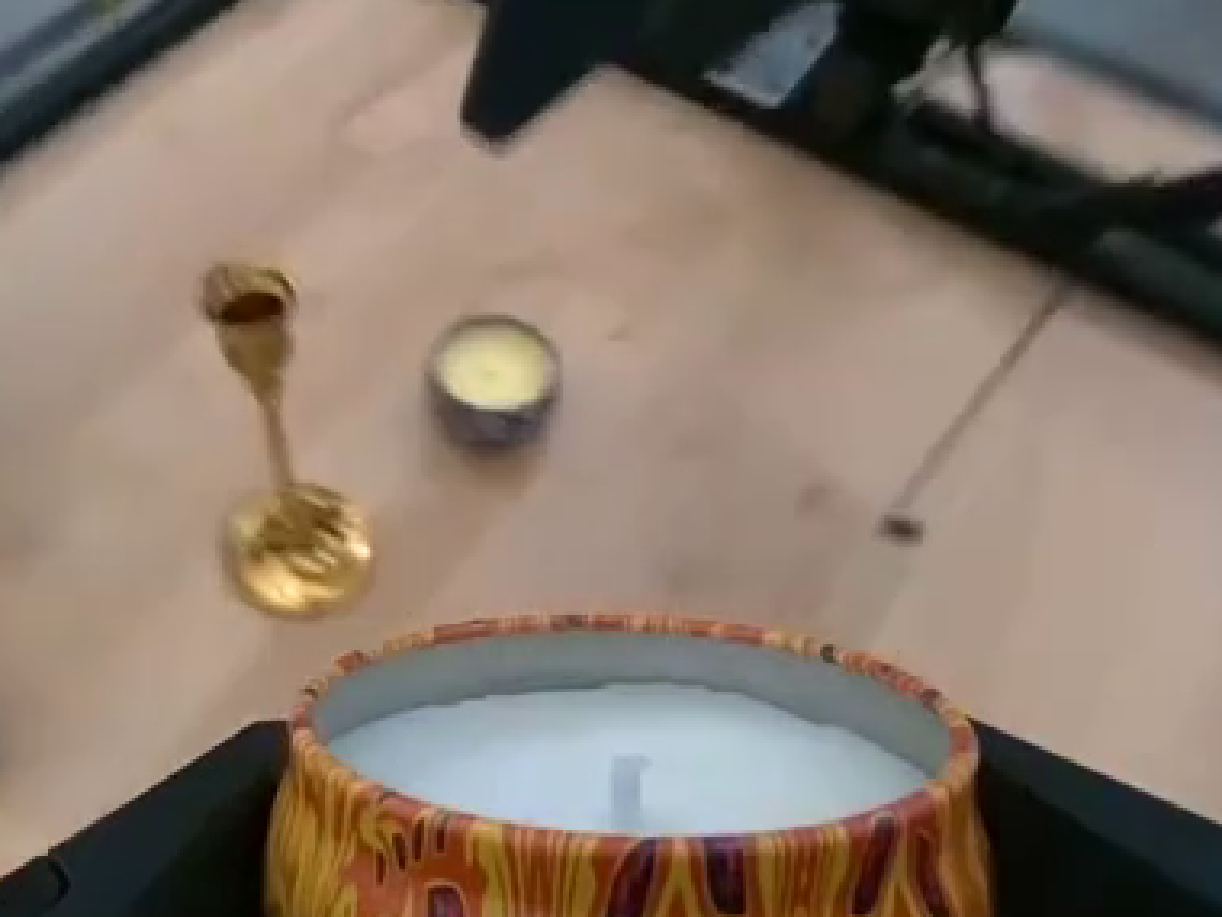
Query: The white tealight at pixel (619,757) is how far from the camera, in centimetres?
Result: 9.7 centimetres
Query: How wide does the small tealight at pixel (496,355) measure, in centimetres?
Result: 6.0 centimetres
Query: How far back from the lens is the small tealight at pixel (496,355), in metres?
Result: 0.493 metres
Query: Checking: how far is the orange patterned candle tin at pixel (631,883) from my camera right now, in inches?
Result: 2.5 inches
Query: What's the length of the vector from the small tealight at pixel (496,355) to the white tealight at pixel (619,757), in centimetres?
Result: 41.4 centimetres
